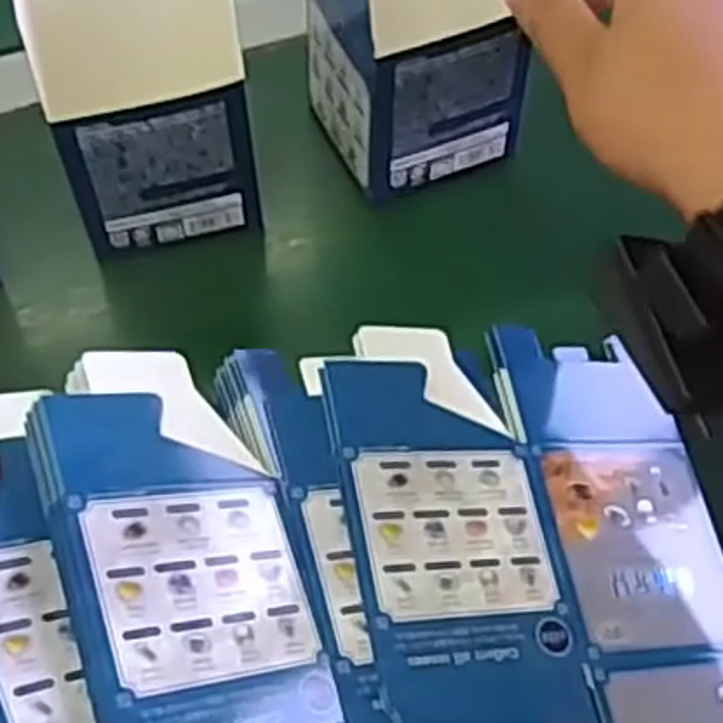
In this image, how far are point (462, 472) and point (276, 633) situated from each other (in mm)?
99

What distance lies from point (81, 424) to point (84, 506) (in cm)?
3.1

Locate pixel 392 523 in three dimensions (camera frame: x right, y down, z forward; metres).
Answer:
(0.011, 0.058, 0.377)

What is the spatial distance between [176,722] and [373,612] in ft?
0.262

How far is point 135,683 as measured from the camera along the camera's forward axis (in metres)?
0.308

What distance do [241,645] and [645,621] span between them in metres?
0.157

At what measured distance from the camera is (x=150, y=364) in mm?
378

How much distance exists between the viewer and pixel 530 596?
378 mm

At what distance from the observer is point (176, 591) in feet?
1.093

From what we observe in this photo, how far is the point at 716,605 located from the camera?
0.409 meters

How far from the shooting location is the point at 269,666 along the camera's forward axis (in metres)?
0.335

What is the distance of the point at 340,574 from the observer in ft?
1.195

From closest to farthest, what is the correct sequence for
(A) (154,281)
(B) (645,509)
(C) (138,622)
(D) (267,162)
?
(C) (138,622)
(B) (645,509)
(A) (154,281)
(D) (267,162)

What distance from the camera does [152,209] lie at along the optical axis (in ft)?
1.579

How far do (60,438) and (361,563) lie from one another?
0.364ft

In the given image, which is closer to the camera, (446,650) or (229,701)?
(229,701)

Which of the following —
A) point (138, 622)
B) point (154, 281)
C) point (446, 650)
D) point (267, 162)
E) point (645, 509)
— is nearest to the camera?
point (138, 622)

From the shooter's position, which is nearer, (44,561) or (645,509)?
(44,561)

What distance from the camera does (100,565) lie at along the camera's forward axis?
324 millimetres

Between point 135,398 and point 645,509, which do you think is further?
point 645,509

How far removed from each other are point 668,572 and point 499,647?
87 mm

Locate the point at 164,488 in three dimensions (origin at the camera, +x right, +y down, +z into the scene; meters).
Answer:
(-0.066, 0.043, 0.353)

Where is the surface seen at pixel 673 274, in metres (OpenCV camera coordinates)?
(0.108, -0.030, 0.367)
